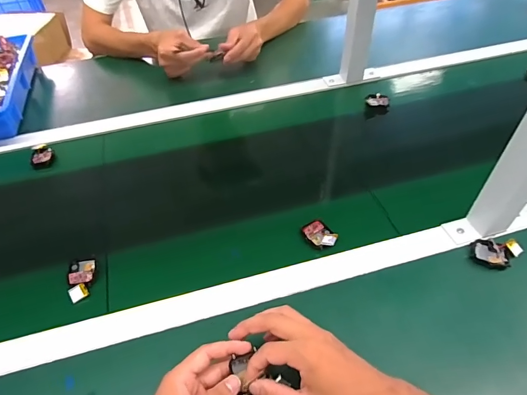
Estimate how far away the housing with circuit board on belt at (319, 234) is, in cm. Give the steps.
Edge pixels: (306, 224), (333, 246)
Physical span ≈ 5.0 cm
Span in the image = sqrt((333 - 306)^2 + (246 - 224)^2) = 35 px
Focal length ≈ 380 px
Distance = focal length * physical span / span in the image = 380 * 5.0 / 35 = 54.3 cm
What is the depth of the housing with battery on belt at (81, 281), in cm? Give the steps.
Edge pixels: (83, 260), (79, 302)
Physical span ≈ 5.8 cm
Span in the image = sqrt((83 - 79)^2 + (302 - 260)^2) = 42 px
Distance = focal length * physical span / span in the image = 380 * 5.8 / 42 = 52.5 cm
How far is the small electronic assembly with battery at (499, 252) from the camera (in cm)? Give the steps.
Edge pixels: (469, 253), (522, 253)
Physical span ≈ 7.1 cm
Span in the image = 522 - 469 = 53 px
Distance = focal length * physical span / span in the image = 380 * 7.1 / 53 = 50.9 cm
